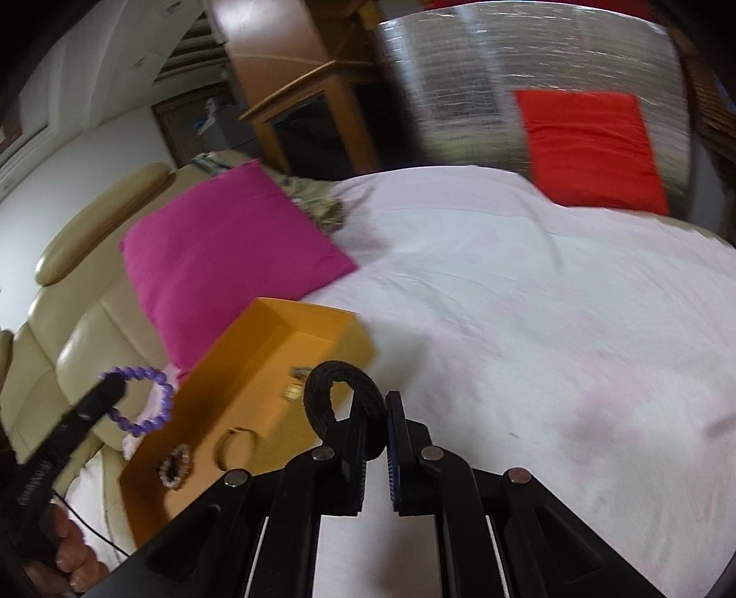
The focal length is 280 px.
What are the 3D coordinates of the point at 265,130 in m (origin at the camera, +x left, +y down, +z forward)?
(0.384, -0.695, 0.786)

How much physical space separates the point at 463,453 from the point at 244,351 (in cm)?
32.5

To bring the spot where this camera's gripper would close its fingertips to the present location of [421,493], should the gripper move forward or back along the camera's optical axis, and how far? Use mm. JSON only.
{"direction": "back", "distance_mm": 61}

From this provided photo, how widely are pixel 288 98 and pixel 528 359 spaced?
951 mm

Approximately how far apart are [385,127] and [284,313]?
0.761 meters

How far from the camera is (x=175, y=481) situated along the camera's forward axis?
0.841ft

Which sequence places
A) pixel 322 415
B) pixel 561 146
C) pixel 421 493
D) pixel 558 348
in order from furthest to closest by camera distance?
pixel 561 146 > pixel 558 348 > pixel 322 415 > pixel 421 493

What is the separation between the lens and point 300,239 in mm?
475

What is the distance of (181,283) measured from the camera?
384 millimetres

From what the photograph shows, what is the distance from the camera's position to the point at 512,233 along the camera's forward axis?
0.397 metres

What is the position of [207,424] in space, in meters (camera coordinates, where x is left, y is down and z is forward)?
(0.226, 0.137, 0.324)

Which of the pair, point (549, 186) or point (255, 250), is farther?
point (549, 186)

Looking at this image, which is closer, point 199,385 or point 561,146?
point 199,385

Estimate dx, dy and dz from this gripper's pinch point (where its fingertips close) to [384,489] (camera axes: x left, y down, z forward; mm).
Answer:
(-9, 99, 74)

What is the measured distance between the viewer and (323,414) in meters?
0.115

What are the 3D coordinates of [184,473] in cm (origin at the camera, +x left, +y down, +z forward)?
(24.1, 19.0, 26.6)

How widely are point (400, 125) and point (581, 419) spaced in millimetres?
1005

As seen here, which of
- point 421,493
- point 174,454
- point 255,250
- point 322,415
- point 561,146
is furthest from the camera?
point 561,146

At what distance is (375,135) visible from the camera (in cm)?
74.7

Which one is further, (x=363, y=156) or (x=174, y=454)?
(x=363, y=156)

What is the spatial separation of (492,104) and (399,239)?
609 mm

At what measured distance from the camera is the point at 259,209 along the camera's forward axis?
461 millimetres

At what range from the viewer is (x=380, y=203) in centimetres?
54.6

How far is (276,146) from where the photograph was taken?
82.8cm

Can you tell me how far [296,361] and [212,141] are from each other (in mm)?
4451

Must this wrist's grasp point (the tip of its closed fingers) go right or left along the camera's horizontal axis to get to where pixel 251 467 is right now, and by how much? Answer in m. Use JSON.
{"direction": "left", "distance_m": 0.103}

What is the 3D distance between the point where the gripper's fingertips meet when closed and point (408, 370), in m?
0.163
